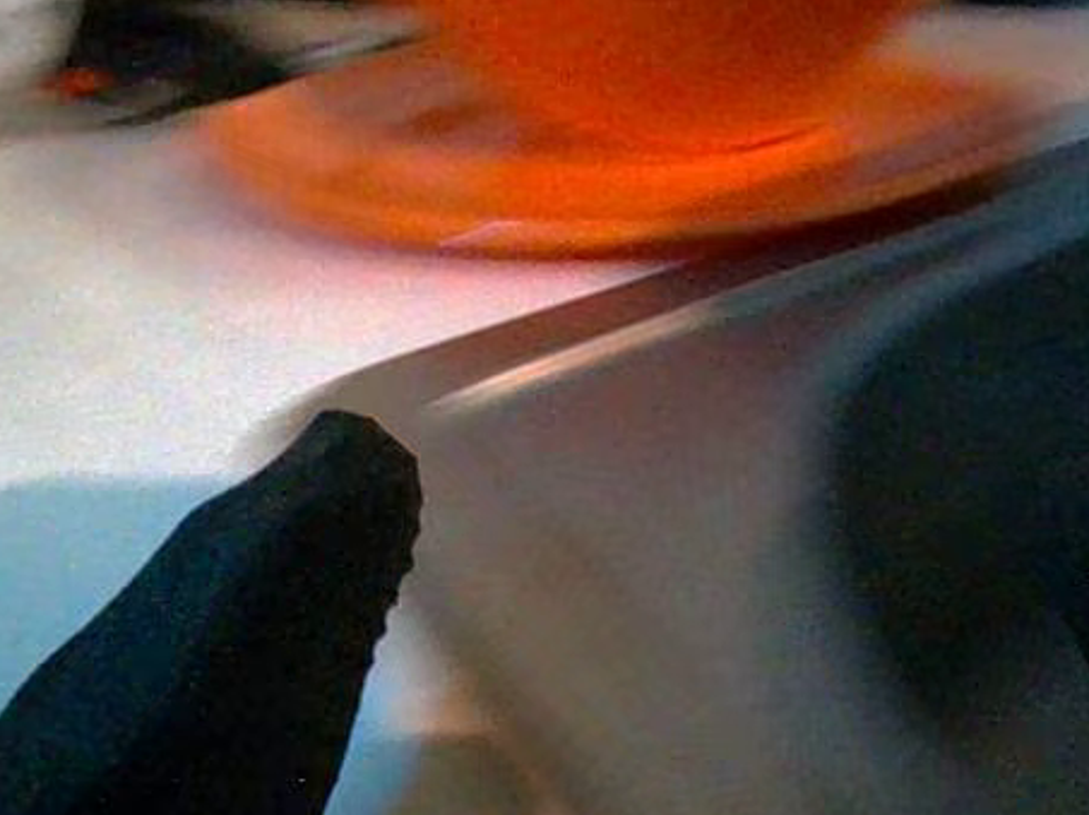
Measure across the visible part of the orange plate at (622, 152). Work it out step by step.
Actual size ≈ 19.8 cm
Endpoints: (209, 143), (1002, 162)
Size in the image = sqrt((1002 - 209)^2 + (162 - 143)^2) = 793 px
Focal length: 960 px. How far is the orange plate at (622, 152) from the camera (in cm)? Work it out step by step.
Depth = focal length * actual size / size in the image = 960 * 19.8 / 793 = 24.0 cm
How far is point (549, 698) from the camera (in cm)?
10.4
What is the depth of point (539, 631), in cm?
11.3
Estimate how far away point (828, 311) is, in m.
0.184
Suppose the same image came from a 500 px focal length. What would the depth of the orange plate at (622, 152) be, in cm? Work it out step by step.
Depth = focal length * actual size / size in the image = 500 * 19.8 / 793 = 12.5 cm
